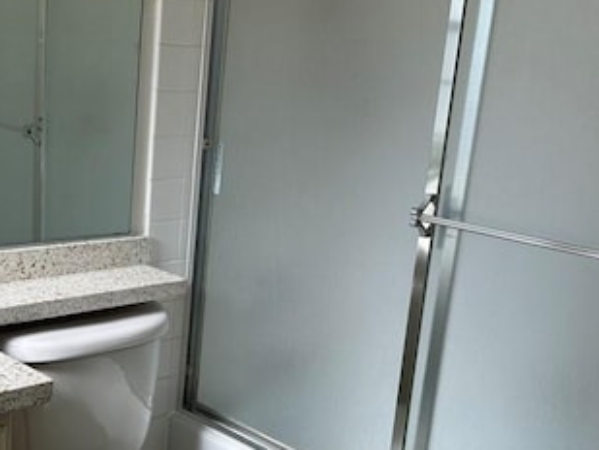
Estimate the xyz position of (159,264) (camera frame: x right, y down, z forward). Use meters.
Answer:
(-0.35, 0.10, 2.31)

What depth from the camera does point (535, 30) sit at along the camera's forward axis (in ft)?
5.86

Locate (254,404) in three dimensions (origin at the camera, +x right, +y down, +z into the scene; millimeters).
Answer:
(-113, 454, 2346)

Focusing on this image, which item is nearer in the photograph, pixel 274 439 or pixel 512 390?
pixel 512 390

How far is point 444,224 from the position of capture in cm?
192

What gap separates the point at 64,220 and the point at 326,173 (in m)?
0.63

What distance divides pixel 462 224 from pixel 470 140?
164mm

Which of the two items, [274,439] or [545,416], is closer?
[545,416]

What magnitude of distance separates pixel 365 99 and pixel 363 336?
0.52m

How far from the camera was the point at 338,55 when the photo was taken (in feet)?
6.91

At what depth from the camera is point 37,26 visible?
2.13 meters

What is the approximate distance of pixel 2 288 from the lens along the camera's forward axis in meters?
1.94

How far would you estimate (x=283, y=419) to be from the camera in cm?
229

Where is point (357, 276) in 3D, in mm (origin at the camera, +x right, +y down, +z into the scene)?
(128, 116, 2106)

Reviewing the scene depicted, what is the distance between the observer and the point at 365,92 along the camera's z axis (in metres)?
2.06

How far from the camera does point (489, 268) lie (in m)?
1.88

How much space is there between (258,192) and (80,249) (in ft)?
1.50

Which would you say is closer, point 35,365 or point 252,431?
point 35,365

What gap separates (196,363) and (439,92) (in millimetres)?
986

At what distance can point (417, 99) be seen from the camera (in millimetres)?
1970

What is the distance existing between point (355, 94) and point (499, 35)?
359 mm
